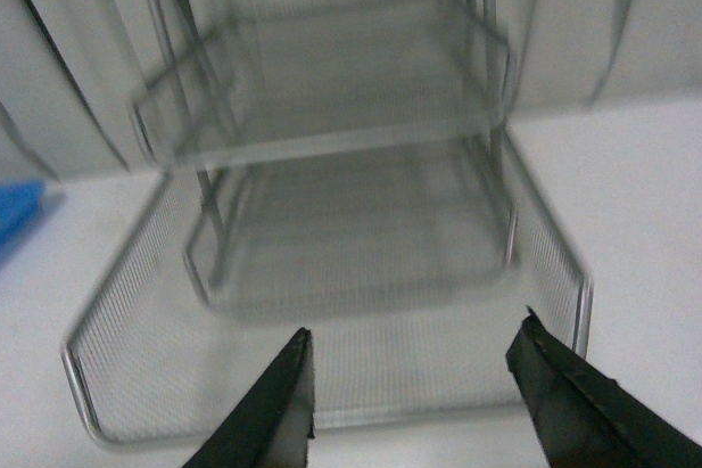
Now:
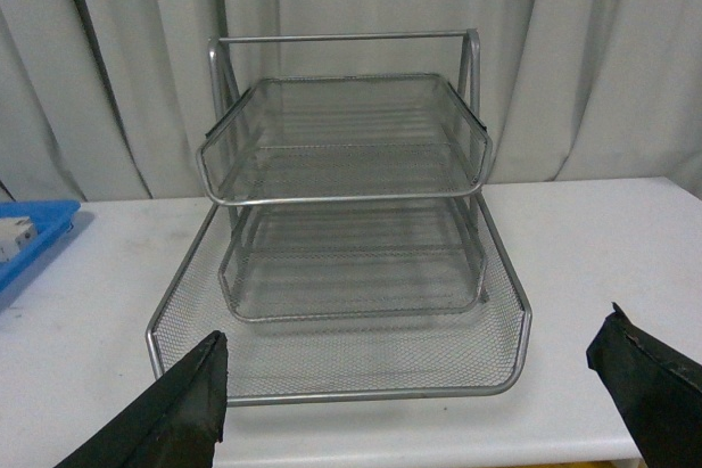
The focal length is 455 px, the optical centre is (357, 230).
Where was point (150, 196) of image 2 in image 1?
[127, 169]
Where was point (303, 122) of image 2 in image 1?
[286, 65]
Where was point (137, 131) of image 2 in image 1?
[95, 95]
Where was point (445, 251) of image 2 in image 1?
[465, 206]
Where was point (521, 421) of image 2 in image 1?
hidden
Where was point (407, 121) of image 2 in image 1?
[409, 51]
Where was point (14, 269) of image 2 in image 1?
out of view
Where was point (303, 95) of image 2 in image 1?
[281, 31]
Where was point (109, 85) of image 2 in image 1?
[54, 43]
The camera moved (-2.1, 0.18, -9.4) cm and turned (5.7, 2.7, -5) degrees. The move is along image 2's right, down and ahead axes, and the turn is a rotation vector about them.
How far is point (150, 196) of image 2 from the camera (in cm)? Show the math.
Same point in image 1: (127, 169)
Lens distortion: small
Without the rotation = (127, 169) rotated by (-5.7, -2.7, 5) degrees = (106, 193)
Shift in x = 106 − 150 = -44 px
Pixels from centre = 106 − 357 = -251 px
Depth = (focal length × move right − pixels from centre × move ahead) / shift = (455 × (-2.1) − (-251) × (-9.4)) / (-44) = (-955.5 − 2359.4) / (-44) = -3314.9 / (-44) = 75.3 cm
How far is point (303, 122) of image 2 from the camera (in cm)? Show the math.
Same point in image 1: (286, 65)
Lens distortion: small
Without the rotation = (286, 65) rotated by (-5.7, -2.7, 5) degrees = (279, 107)
Shift in x = 279 − 303 = -24 px
Pixels from centre = 279 − 357 = -78 px
Depth = (focal length × move right − pixels from centre × move ahead) / shift = (455 × (-2.1) − (-78) × (-9.4)) / (-24) = (-955.5 − 733.2) / (-24) = -1688.7 / (-24) = 70.4 cm
